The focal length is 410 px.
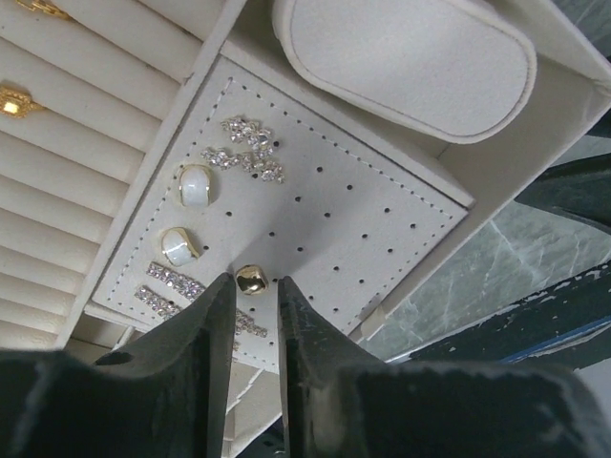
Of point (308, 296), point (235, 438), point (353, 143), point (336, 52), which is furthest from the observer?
point (235, 438)

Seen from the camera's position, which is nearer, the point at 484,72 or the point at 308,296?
the point at 484,72

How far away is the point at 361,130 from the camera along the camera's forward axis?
0.123 metres

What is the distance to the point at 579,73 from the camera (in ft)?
0.414

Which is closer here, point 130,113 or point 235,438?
point 130,113

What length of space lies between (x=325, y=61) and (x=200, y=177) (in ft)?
0.162

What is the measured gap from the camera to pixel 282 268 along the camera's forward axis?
0.149 m

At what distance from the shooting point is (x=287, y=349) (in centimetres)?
8.0

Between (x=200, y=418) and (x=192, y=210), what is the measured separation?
3.09 inches

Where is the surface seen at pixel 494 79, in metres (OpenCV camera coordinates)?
(0.050, -0.039, 0.112)

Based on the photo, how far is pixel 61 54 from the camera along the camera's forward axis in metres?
0.106

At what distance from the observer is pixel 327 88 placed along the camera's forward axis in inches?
4.25

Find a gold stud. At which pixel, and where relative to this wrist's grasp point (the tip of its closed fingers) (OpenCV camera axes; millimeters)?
(252, 280), offset (-2, 0, 0)

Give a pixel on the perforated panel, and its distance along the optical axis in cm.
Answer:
(367,219), 14.2 cm

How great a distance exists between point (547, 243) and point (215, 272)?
22.7cm

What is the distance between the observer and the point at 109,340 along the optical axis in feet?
0.660

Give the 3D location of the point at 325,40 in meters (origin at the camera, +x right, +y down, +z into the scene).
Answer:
(0.005, -0.046, 0.100)

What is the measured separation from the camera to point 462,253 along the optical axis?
0.268 metres
